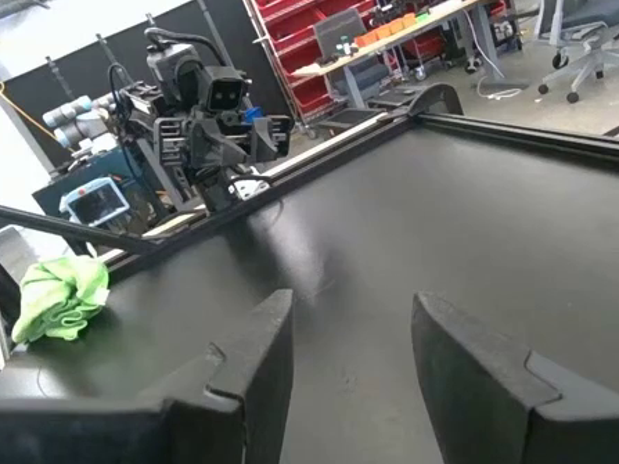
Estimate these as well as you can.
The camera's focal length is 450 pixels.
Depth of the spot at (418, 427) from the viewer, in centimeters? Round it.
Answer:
~28 centimeters
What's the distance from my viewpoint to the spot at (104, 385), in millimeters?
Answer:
~477 millimeters
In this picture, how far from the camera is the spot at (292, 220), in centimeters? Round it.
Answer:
~67 centimeters
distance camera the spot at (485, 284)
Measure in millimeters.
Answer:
~372 millimeters
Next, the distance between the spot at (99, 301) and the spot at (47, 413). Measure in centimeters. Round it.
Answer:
~65 centimeters
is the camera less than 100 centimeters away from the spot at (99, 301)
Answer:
yes
